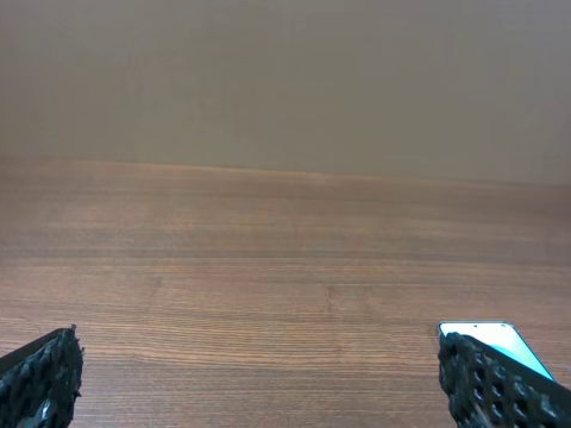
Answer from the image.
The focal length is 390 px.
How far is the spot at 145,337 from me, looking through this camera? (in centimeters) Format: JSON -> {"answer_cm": 31.3}
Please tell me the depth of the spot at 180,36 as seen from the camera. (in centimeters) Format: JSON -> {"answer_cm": 52.6}
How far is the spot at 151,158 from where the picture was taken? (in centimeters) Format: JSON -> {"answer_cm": 61.4}
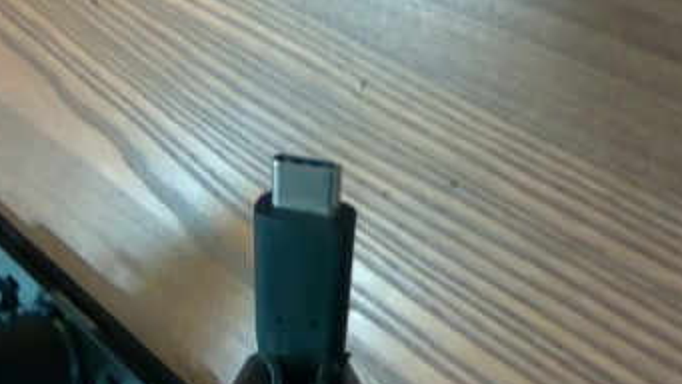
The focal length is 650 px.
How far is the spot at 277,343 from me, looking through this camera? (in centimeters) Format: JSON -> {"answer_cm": 8.9}
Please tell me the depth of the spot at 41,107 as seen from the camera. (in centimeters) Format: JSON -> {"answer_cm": 43.7}
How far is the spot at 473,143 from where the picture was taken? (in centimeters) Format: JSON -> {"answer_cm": 28.6}
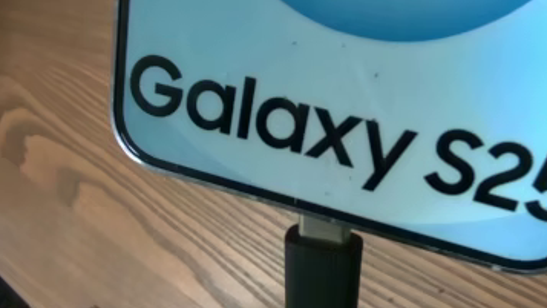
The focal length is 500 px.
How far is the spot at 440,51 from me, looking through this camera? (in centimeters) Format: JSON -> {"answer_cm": 6.2}
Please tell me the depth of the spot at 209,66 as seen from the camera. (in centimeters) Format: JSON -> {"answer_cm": 7.2}
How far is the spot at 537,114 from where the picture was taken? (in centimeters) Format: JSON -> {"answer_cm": 5.9}
